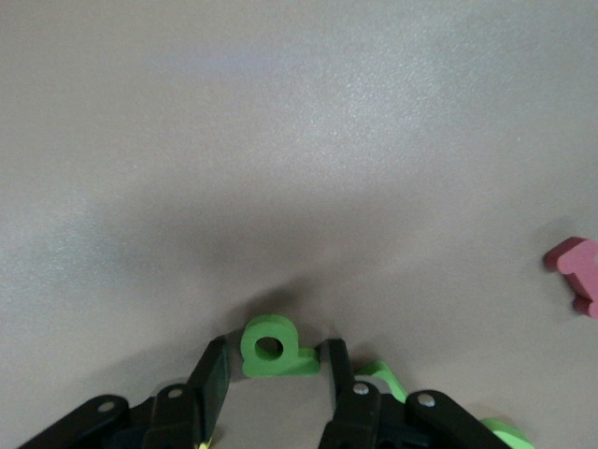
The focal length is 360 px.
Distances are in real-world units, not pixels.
From the spot at pixel [450, 136] to the spot at pixel [203, 183] it is 99 mm.
Measured in 3D, the distance from the spot at pixel [339, 108] to the spot at pixel [342, 222] is 44 mm.
Seen from the camera, the spot at pixel [203, 183] lies at a depth of 144 mm.
Looking through the camera, the spot at pixel [507, 53] is about 135 mm away.
The direct distance between the spot at pixel [23, 131] and the spot at pixel [119, 167] works out to 40 mm.
